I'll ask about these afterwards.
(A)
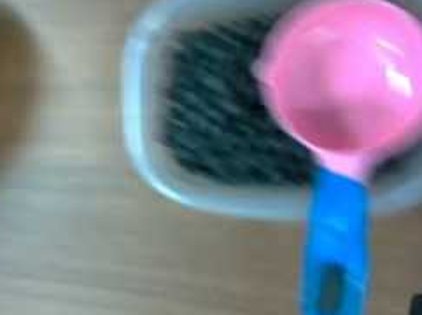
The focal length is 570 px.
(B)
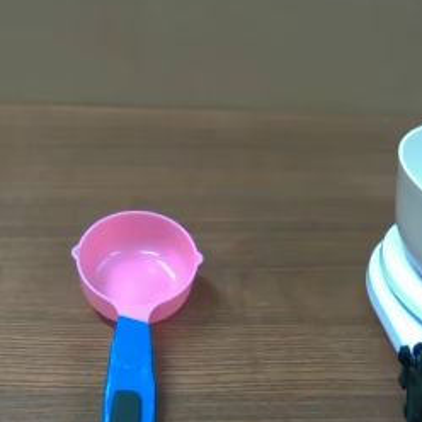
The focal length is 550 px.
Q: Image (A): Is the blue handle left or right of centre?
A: right
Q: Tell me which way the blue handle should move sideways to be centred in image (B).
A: right
